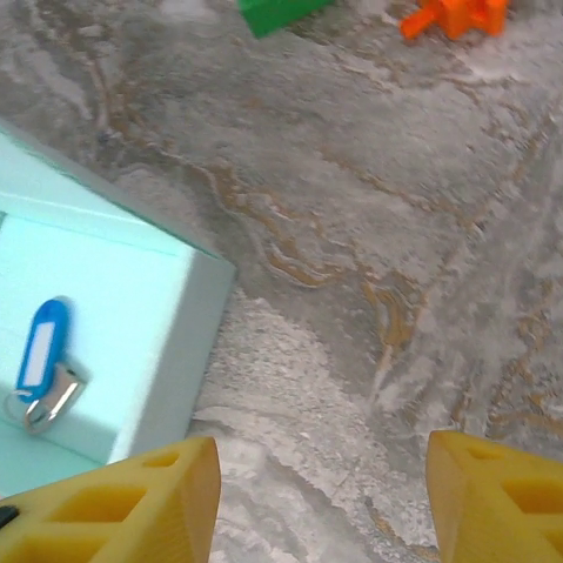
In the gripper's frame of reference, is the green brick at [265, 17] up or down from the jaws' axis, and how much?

About 9.4 cm up.

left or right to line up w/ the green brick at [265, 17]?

Left, I think.

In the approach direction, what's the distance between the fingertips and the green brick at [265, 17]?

Estimated 18.1 cm.

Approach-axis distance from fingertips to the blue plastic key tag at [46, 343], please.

That'd be 11.2 cm.

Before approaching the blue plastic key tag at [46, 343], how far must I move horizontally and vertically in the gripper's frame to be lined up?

The sideways and vertical offset from the gripper's axis to the blue plastic key tag at [46, 343] is 12.8 cm left and 4.5 cm down.

